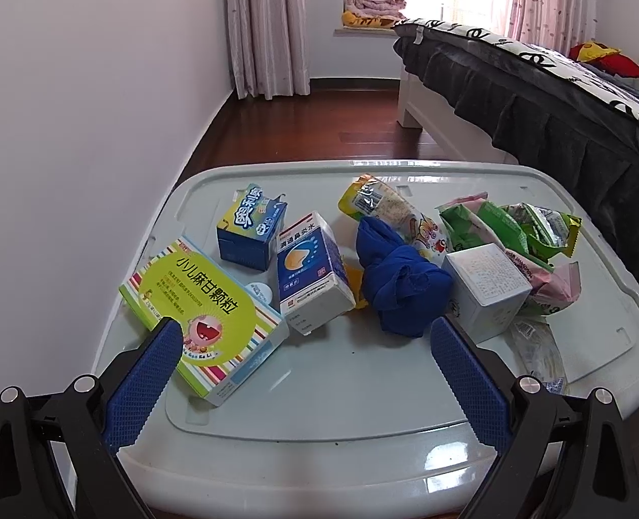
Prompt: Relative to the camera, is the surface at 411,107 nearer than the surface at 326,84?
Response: yes

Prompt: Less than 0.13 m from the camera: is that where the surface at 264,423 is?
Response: no

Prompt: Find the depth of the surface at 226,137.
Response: about 1.43 m

